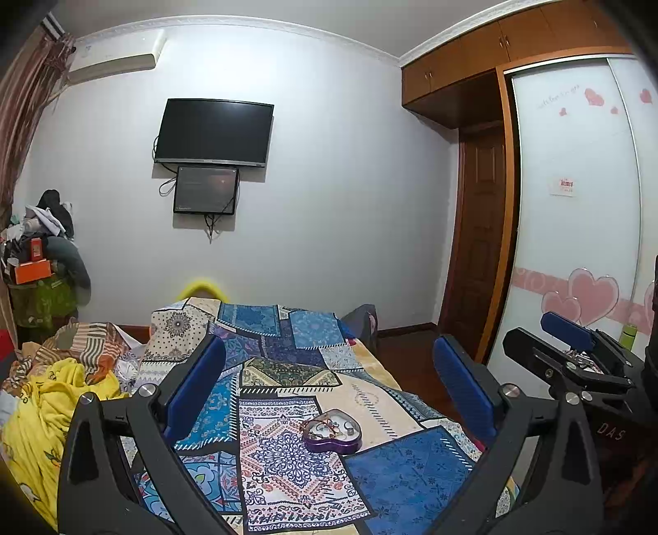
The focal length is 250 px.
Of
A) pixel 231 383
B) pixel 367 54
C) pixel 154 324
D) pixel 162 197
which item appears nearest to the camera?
pixel 231 383

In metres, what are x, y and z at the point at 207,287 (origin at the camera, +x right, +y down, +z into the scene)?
(-0.794, 0.146, 1.512)

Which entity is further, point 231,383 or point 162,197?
point 162,197

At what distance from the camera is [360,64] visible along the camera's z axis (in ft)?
5.270

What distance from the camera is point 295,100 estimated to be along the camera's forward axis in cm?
150.1

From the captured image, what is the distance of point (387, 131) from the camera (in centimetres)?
181.8

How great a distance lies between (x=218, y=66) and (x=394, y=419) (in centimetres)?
208.2

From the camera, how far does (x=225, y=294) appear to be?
1595 mm

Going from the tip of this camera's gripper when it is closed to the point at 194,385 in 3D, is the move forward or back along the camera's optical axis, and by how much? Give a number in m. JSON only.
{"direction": "back", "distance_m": 0.049}

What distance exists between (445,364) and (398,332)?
7.572ft

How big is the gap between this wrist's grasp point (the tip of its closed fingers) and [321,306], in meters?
1.782

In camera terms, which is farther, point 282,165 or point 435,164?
point 435,164

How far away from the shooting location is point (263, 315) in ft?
3.466

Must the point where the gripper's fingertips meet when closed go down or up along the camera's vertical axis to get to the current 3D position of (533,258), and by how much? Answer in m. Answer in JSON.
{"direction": "up", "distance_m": 0.070}

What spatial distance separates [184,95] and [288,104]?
2.435 ft

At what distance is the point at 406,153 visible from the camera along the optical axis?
6.314 ft

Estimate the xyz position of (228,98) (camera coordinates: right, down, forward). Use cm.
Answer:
(-67.4, -111.8, 132.7)

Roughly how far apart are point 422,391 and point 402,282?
988 mm

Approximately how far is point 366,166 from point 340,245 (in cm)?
63.5

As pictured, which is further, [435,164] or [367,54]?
[435,164]

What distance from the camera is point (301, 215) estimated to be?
1695 mm

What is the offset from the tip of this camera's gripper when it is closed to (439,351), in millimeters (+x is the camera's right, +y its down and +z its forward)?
(52, 6, -23)

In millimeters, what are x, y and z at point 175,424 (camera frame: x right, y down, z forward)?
(-53, 55, 63)

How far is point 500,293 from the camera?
1.097 meters

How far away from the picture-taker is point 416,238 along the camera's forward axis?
2122 mm

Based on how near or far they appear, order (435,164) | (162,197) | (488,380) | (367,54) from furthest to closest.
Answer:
(435,164), (367,54), (162,197), (488,380)

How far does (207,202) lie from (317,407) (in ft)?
4.338
